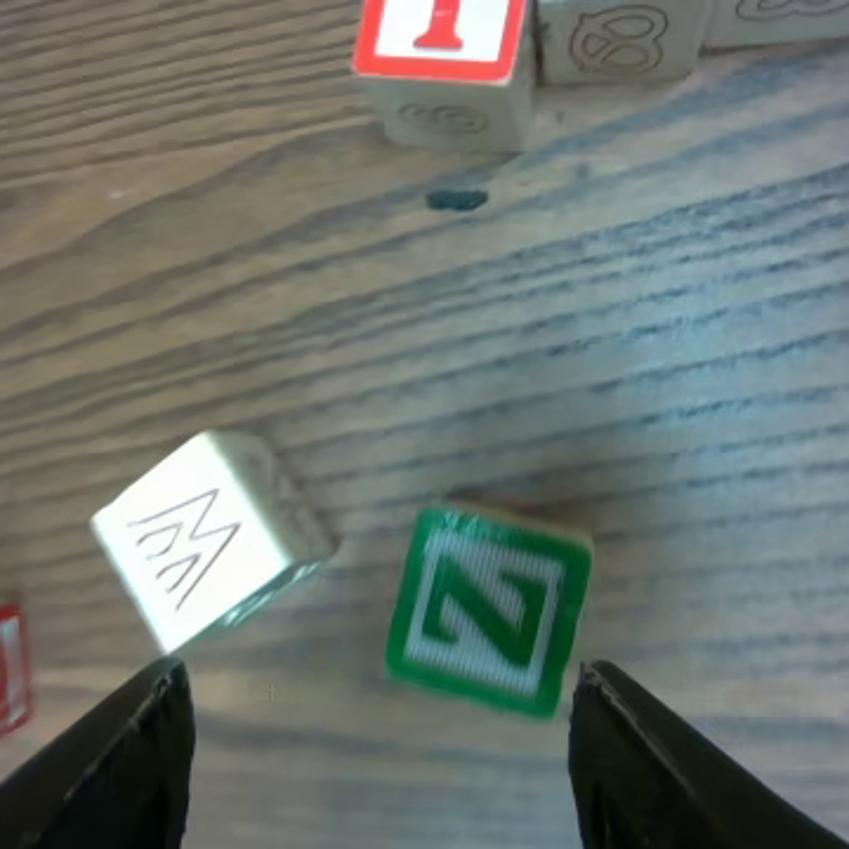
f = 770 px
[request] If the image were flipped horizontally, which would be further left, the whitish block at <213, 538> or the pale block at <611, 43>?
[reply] The pale block
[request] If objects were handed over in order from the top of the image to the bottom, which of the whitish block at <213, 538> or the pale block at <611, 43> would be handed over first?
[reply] The pale block
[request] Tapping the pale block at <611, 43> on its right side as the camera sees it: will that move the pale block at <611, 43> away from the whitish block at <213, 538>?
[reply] No
